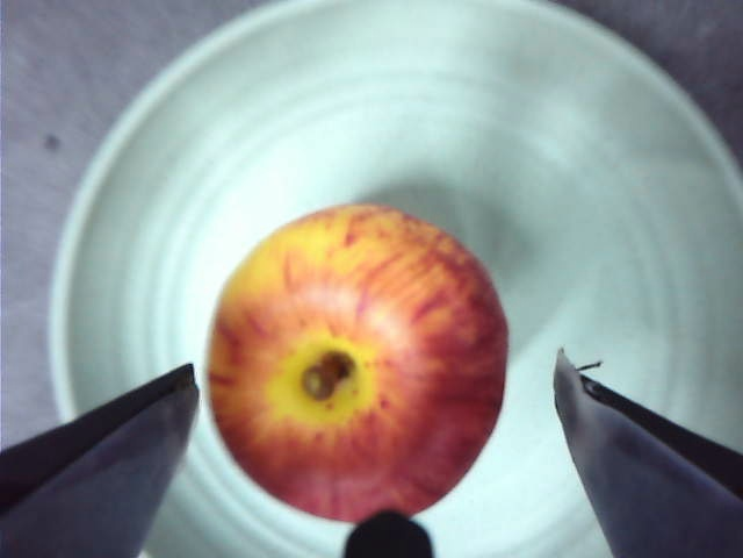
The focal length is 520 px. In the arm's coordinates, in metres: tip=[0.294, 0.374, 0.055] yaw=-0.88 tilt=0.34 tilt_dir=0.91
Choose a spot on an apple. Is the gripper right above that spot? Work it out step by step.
Apple: pixel (360, 348)
Where the gripper would land: (380, 378)
Gap right in the image ≈ -0.002 m
Gap up in the image ≈ 0.013 m
Image right, in the arm's axes = (cos(yaw), sin(yaw)) = (cos(-0.88), sin(-0.88)) = (0.637, -0.771)
Image up, in the arm's axes = (-sin(yaw), cos(yaw)) = (0.771, 0.637)
Move = gap right * image right + gap up * image up = -0.002 * (0.637, -0.771) + 0.013 * (0.771, 0.637) = (0.009, 0.010) m
Target = tip + move = (0.294, 0.374) + (0.009, 0.010) = (0.303, 0.384) m
Length of the move = sqrt(0.009^2 + 0.010^2) = 0.013 m
Lined up (within 0.02 m)? 0.013 < 0.02, so yes
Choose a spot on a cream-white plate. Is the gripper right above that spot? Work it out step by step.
Cream-white plate: pixel (504, 121)
Where the gripper would land: (380, 378)
Gap right in the image ≈ 0.034 m
Gap up in the image ≈ 0.073 m
Image right, in the arm's axes = (cos(yaw), sin(yaw)) = (cos(-0.88), sin(-0.88)) = (0.637, -0.771)
Image up, in the arm's axes = (-sin(yaw), cos(yaw)) = (0.771, 0.637)
Move = gap right * image right + gap up * image up = 0.034 * (0.637, -0.771) + 0.073 * (0.771, 0.637) = (0.078, 0.020) m
Target = tip + move = (0.294, 0.374) + (0.078, 0.020) = (0.372, 0.394) m
Length of the move = sqrt(0.078^2 + 0.020^2) = 0.081 m
Lined up (within 0.02 m)? 0.081 >= 0.02, so no
